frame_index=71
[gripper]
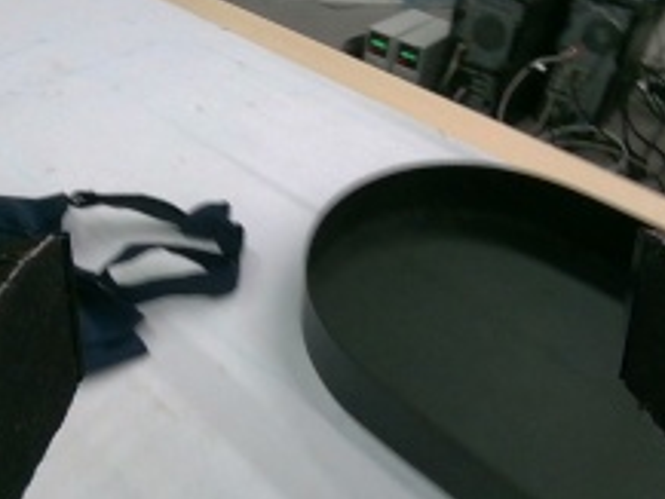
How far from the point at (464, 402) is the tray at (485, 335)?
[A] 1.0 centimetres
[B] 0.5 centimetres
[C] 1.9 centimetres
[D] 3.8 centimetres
D
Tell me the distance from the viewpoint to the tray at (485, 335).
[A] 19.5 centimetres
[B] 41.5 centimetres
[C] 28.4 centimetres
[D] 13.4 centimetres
C
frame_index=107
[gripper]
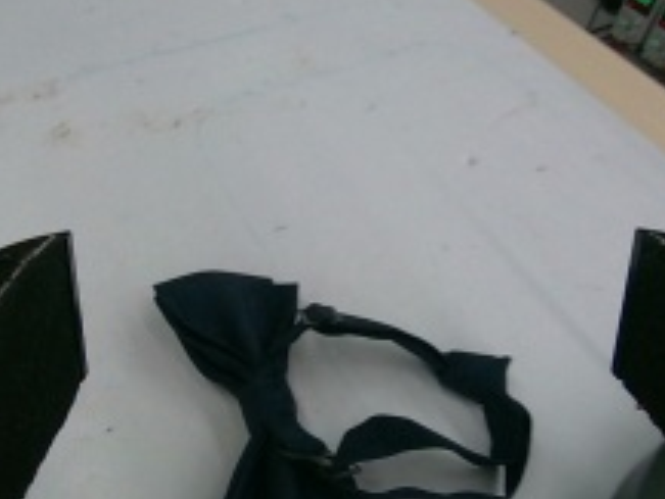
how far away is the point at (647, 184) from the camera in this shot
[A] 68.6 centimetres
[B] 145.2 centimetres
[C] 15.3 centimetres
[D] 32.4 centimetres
D
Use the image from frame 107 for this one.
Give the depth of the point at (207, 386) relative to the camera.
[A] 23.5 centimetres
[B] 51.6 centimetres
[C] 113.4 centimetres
A
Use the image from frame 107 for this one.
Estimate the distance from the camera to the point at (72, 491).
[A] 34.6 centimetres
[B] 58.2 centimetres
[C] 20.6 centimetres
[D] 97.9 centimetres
C
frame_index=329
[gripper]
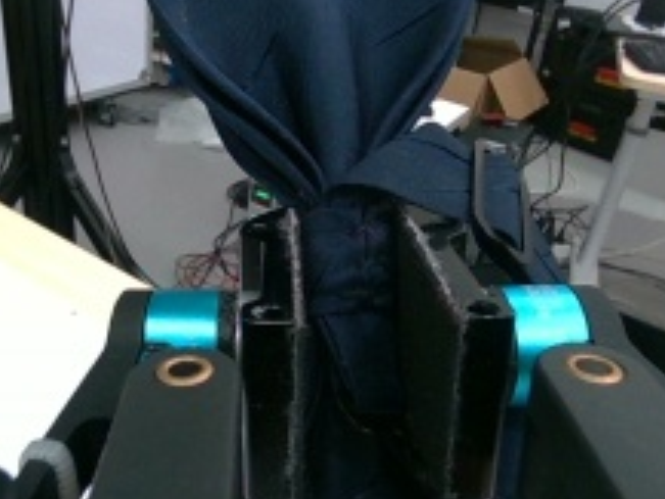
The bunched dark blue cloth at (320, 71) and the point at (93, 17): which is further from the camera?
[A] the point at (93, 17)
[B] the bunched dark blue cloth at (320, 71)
A
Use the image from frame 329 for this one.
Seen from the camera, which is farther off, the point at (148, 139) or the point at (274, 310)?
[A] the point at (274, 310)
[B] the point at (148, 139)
B
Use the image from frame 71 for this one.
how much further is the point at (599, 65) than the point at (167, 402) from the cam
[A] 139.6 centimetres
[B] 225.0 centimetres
A
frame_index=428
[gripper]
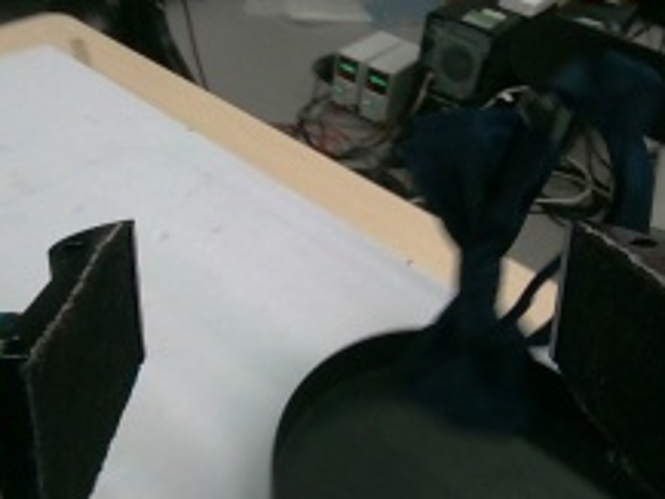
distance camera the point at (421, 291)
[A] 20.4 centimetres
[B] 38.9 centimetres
B
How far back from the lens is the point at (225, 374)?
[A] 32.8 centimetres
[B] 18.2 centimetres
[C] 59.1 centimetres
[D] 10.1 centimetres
A
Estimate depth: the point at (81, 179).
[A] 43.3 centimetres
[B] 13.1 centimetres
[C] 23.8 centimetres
A
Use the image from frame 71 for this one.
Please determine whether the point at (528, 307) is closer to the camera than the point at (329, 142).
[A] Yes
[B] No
A
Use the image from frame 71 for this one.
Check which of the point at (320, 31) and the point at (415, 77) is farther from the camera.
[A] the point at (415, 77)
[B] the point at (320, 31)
B
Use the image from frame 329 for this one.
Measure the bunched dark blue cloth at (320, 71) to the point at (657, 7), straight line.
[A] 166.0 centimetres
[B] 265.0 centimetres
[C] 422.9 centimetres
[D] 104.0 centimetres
A
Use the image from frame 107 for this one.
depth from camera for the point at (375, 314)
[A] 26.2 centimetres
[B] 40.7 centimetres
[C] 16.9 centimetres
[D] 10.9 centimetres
A
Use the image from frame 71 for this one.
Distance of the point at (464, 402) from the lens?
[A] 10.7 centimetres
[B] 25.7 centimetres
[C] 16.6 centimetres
B
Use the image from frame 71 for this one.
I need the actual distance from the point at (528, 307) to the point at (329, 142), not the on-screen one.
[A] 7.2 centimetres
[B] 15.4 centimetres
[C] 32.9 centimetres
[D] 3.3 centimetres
B
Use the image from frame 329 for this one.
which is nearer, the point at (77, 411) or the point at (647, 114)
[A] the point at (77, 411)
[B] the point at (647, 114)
A
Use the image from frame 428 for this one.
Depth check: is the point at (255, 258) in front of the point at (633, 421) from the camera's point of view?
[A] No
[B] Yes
A
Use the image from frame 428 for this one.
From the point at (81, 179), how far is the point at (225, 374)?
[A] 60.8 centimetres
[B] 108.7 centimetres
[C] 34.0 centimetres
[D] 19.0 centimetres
D
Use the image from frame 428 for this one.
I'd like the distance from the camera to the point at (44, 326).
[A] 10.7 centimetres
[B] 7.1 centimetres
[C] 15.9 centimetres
B
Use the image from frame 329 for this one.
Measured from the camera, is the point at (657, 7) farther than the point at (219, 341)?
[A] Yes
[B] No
A
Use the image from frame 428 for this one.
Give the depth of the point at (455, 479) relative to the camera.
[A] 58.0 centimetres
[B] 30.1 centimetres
B
